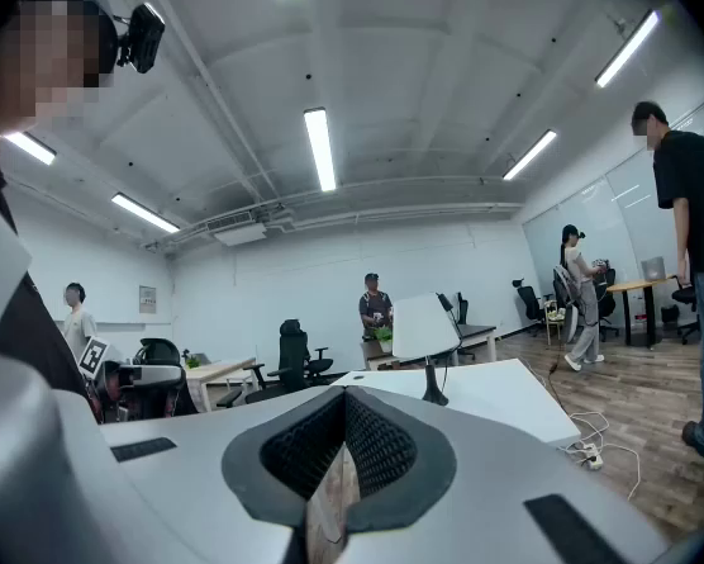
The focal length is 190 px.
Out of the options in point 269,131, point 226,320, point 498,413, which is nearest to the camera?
point 498,413

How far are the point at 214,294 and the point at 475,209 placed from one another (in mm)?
5770

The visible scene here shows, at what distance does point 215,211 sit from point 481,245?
5631mm

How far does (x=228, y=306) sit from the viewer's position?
11.795ft

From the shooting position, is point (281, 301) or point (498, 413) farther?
point (281, 301)

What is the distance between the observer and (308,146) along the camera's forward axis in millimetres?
2613

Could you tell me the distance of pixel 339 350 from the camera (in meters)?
3.395

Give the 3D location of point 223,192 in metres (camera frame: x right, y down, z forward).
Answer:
(-2.304, -1.666, 2.939)

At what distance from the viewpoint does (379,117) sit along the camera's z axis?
241.0 centimetres

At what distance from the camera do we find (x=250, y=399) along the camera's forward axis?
153.4cm

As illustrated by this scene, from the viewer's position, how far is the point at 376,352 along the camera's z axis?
158.0 centimetres

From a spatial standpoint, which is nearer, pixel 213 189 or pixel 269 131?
pixel 269 131

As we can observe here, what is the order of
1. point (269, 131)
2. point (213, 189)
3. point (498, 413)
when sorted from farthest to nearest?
point (213, 189) > point (269, 131) > point (498, 413)

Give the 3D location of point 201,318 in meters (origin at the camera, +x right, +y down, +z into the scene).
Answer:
(-3.326, 0.777, 3.547)

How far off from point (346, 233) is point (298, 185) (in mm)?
1321

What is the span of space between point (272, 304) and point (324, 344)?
128.3cm

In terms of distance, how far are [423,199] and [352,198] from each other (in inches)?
58.62

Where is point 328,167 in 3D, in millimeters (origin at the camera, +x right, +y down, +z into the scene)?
(-274, -1385, 2155)

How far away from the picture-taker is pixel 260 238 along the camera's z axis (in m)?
3.692

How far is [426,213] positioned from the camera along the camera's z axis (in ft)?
11.406

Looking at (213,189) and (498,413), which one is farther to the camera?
(213,189)

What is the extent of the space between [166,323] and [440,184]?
6901mm

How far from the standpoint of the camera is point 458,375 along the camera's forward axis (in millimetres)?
742
